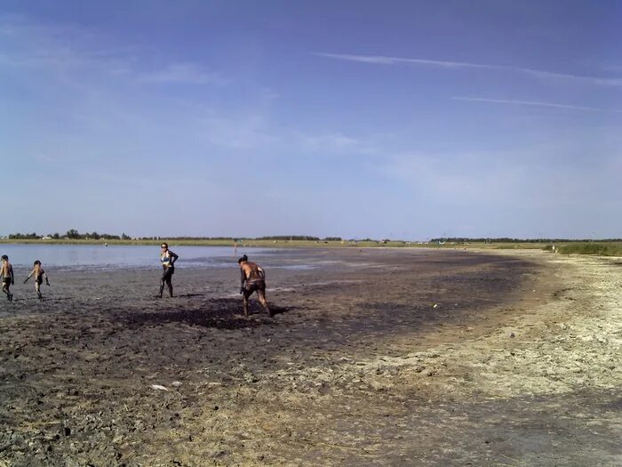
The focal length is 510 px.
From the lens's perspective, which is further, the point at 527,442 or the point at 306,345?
the point at 306,345

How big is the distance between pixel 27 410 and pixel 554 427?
7552 millimetres

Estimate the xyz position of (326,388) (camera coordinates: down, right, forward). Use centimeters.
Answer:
(272, 27, 902)

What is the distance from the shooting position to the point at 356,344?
13.1 metres

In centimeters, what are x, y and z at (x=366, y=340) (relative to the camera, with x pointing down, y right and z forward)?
(287, 149, 1378)

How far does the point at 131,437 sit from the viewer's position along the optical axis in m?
6.62

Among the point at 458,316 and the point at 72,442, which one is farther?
the point at 458,316

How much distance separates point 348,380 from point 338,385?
441 millimetres

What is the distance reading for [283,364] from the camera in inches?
430

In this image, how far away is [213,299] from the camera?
23.1 metres

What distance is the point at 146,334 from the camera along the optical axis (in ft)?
47.2

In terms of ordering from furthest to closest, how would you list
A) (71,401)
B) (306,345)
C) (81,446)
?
(306,345) > (71,401) > (81,446)

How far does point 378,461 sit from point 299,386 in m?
3.42

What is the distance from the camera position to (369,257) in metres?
76.9

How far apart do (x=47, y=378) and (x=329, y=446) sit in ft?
19.7

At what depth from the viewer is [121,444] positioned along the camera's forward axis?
6.39 metres

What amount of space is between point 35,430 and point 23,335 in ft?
25.8

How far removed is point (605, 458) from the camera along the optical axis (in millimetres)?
5828

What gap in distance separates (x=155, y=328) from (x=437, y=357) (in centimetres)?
837

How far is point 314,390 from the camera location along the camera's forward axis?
8.93m

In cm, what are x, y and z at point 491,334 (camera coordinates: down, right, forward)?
(282, 504, 1428)

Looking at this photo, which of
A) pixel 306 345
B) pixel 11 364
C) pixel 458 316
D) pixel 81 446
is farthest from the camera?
pixel 458 316

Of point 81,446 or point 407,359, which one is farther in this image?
point 407,359
